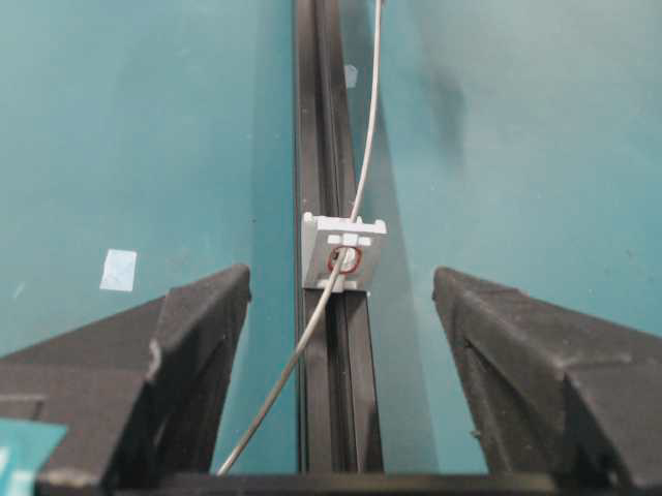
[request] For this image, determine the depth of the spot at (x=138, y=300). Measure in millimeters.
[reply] I'd say 229 millimeters.
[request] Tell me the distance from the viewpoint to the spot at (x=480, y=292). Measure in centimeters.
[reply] It's roughly 12.6 centimeters from the lens.
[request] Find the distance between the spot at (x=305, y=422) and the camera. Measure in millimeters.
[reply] Somewhere near 173 millimeters.
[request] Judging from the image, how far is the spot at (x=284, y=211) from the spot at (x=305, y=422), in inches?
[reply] approx 4.5 inches
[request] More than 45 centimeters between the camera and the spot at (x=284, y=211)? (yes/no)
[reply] no
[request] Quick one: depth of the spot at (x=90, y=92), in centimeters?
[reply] 29.1 centimeters or so.
